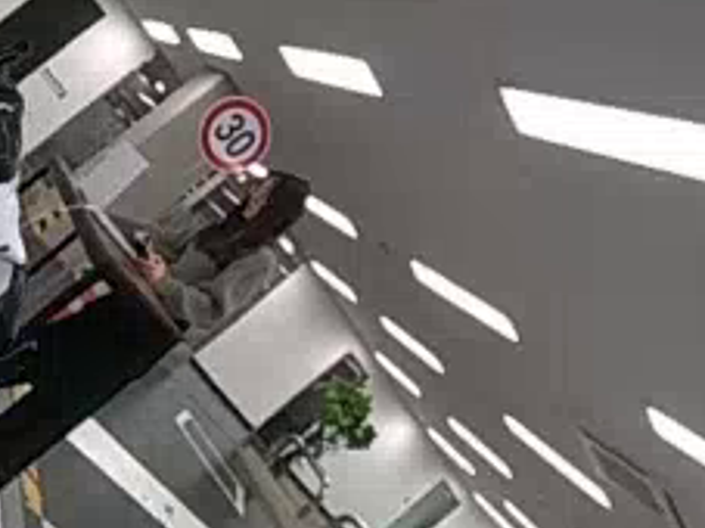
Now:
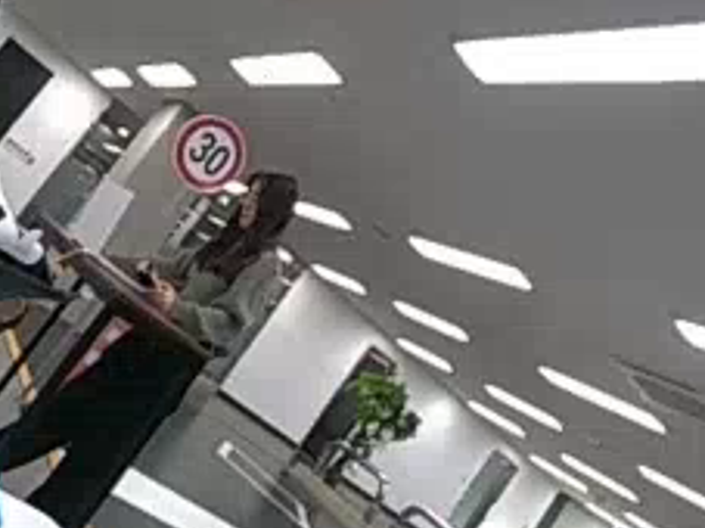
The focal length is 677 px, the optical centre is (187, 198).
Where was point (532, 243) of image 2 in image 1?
[530, 298]
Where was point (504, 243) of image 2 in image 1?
[504, 294]
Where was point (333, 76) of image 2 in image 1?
[375, 87]
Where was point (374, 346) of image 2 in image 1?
[351, 353]
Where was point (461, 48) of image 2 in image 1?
[506, 94]
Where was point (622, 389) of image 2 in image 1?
[579, 457]
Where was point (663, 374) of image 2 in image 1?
[621, 453]
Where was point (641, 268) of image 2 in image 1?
[627, 349]
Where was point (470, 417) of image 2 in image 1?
[426, 444]
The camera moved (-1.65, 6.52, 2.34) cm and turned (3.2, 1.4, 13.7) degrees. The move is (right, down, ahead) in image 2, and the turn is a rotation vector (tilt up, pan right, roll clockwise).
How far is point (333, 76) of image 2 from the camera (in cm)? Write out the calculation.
In image 1: (375, 87)
Lens distortion: small
Without the rotation = (375, 87) rotated by (-3.2, -1.4, -13.7) degrees = (329, 87)
Parallax in y = 87 - 76 = 11 px
Pixels from centre = 87 - 198 = -111 px
Depth = (focal length · move down - pixels from centre · move ahead) / parallax = (677 · 6.52 - (-111) · 2.34) / 11 = (4414.04 - (-259.74)) / 11 = 4673.78 / 11 = 424.9 cm
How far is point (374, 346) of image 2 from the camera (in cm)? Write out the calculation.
In image 1: (351, 353)
Lens distortion: small
Without the rotation = (351, 353) rotated by (-3.2, -1.4, -13.7) degrees = (372, 350)
Parallax in y = 350 - 346 = 4 px, too small to triangulate
Estimated depth ≈ 854.0 cm
